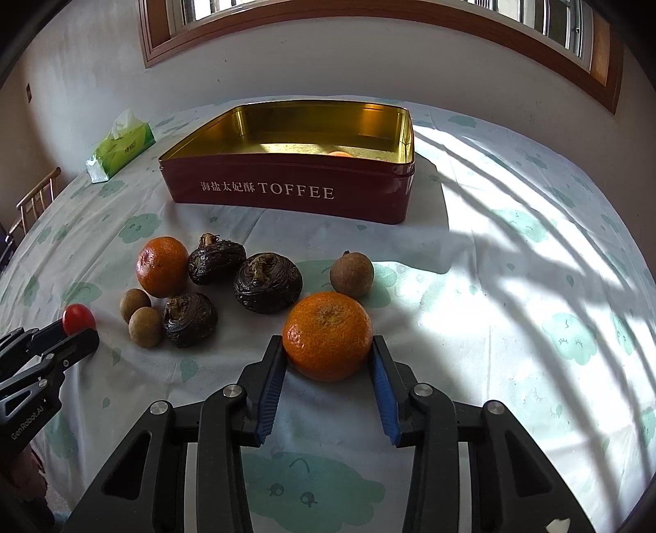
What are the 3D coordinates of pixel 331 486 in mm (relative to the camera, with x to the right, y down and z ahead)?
(2, 94, 86)

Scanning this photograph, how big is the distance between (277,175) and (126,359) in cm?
16.8

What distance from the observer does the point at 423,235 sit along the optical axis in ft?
0.583

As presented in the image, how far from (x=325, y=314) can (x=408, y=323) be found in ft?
0.184

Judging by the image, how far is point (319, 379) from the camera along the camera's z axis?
0.106 metres

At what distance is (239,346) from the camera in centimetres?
13.0

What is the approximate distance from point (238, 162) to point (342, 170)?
3.21 inches

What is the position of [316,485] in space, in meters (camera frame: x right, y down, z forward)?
(-0.005, 0.094, 0.086)

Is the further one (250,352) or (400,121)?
(400,121)

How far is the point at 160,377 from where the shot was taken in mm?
115

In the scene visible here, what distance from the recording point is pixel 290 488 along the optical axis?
8.5 cm

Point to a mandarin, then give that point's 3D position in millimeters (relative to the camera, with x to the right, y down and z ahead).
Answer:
(328, 334), at (1, 23, 100)

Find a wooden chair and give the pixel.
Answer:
(37,201)

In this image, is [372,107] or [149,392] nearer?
[149,392]

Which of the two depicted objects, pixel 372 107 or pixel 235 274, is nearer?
pixel 235 274

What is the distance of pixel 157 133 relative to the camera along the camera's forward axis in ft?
1.398

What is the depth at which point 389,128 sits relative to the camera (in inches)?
10.62

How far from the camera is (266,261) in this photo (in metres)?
0.133

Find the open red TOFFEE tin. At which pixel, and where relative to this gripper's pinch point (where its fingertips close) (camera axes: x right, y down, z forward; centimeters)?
[287, 191], offset (-3.1, -10.3, 5.4)

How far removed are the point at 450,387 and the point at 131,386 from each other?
7.26 inches
